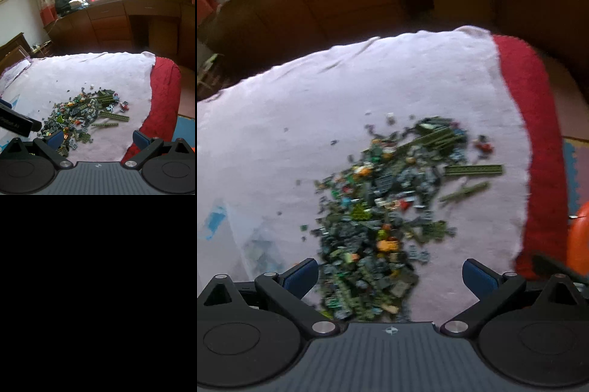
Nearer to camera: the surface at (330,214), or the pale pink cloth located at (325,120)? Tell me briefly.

The surface at (330,214), it seems.

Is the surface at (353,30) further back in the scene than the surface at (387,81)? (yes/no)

Yes

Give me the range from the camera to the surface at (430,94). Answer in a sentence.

It's roughly 45.5 cm from the lens.

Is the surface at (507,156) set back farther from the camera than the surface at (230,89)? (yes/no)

No

